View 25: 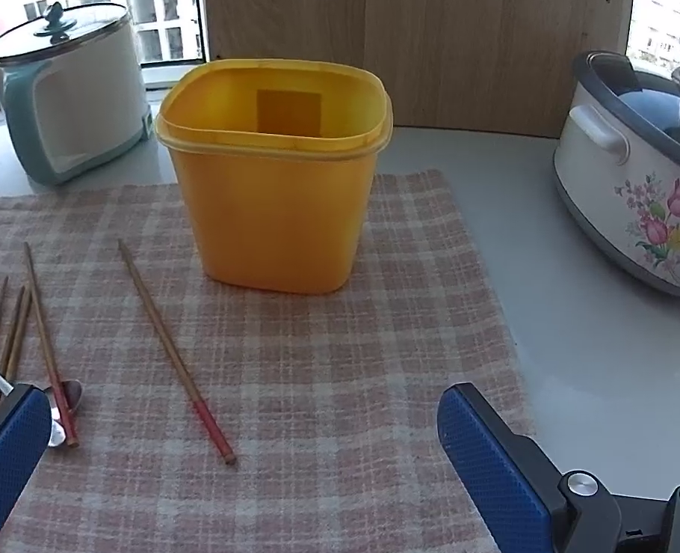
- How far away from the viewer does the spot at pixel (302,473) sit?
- 25.7 cm
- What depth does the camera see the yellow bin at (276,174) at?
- 25.2 cm
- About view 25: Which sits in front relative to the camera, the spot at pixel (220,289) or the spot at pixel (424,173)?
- The spot at pixel (220,289)
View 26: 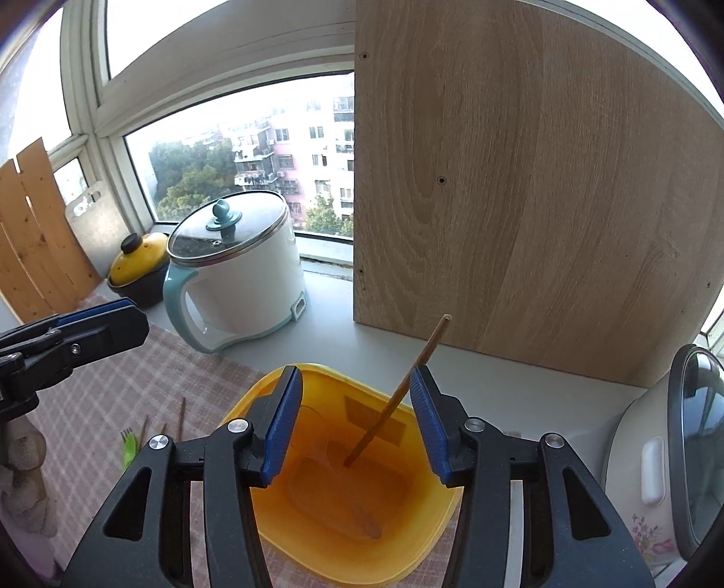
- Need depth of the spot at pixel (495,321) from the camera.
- 30.2 cm
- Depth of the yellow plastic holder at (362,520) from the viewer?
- 20.4 cm
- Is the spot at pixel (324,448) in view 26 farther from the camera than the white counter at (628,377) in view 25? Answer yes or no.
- No
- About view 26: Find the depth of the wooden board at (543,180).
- 19.4 cm
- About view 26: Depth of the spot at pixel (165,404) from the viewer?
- 29.2 cm
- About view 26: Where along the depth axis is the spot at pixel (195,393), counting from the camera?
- 30.6 cm
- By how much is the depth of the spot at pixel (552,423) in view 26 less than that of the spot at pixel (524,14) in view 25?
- 19.9 cm
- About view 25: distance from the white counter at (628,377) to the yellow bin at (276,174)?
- 31.9 cm
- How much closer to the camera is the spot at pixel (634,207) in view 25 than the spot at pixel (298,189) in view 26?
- 9.6 cm
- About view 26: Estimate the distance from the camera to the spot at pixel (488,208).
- 23.4 cm
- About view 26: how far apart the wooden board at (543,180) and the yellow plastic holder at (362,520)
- 35.9 cm
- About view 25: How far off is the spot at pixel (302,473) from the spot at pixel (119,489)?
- 11.1 cm
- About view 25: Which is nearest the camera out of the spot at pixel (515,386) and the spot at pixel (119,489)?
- The spot at pixel (119,489)
